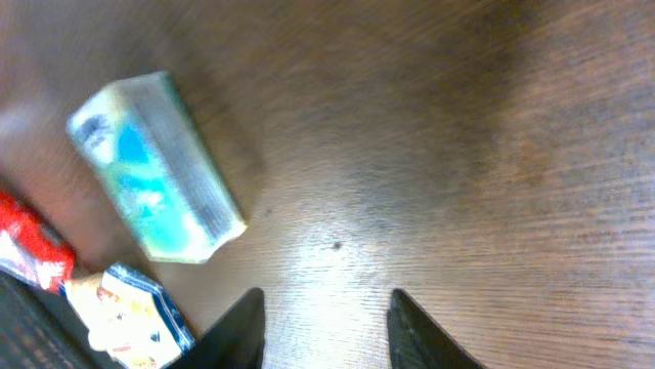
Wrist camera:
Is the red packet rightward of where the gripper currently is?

no

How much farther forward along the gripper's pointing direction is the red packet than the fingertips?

226 millimeters more.

